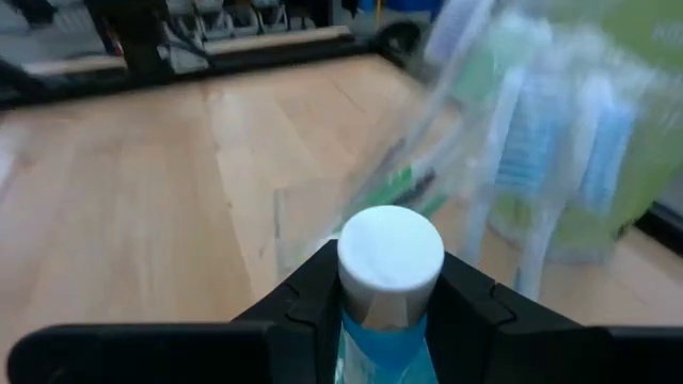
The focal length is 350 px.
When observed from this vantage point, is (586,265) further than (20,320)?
Yes

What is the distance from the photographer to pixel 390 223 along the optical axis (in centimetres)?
8.2

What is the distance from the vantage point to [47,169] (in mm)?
345

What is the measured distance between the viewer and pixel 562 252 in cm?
24.2

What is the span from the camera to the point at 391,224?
8.2 centimetres

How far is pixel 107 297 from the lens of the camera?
0.758ft

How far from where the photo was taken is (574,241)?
0.768 feet

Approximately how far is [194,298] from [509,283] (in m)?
0.217

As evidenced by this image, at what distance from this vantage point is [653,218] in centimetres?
27.2

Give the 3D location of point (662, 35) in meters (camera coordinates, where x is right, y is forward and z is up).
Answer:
(0.142, 0.152, 0.070)

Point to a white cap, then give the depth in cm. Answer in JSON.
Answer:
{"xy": [390, 268], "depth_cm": 7.4}

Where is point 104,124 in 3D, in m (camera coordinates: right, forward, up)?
(-0.292, 0.418, 0.085)

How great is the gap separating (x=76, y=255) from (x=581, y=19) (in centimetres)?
35.4

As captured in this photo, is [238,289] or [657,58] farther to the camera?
[238,289]

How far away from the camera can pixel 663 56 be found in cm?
15.6

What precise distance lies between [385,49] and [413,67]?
8.4cm

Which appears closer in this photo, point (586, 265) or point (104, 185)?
point (586, 265)

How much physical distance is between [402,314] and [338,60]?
1.860 feet
